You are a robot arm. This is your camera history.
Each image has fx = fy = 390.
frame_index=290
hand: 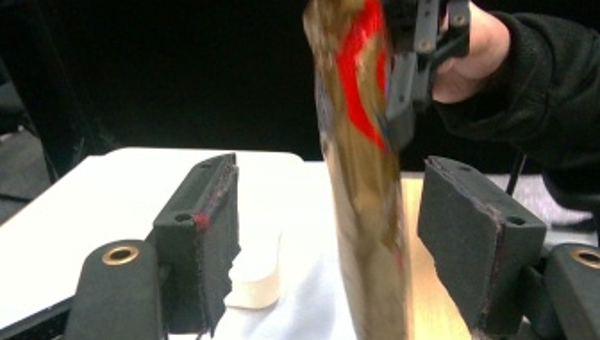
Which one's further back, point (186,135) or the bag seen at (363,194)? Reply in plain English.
Seen from the camera, of point (186,135) and the bag seen at (363,194) the further one is point (186,135).

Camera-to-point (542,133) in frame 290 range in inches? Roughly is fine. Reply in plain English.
The distance between the lens and point (542,133) in frame 290 is 14 inches.

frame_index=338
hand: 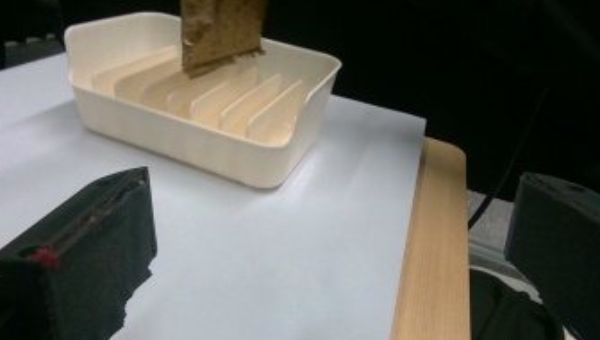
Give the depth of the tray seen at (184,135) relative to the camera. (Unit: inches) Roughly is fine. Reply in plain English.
Relative to the camera, the tray seen at (184,135) sits at a depth of 13 inches.

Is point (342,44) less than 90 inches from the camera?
Yes

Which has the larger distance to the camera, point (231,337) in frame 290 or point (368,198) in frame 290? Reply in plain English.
Between point (231,337) in frame 290 and point (368,198) in frame 290, the one lying at greater depth is point (231,337) in frame 290.

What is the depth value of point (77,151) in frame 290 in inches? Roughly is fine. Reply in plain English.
Point (77,151) in frame 290 appears at a camera distance of 56 inches.

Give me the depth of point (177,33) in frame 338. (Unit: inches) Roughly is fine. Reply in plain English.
Measured from the camera, point (177,33) in frame 338 is 17 inches away.

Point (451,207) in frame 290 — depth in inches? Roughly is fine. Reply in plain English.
The range from the camera to point (451,207) in frame 290 is 4 inches.

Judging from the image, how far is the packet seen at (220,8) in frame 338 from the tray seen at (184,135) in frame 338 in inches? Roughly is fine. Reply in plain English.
The distance of the packet seen at (220,8) in frame 338 from the tray seen at (184,135) in frame 338 is about 4 inches.

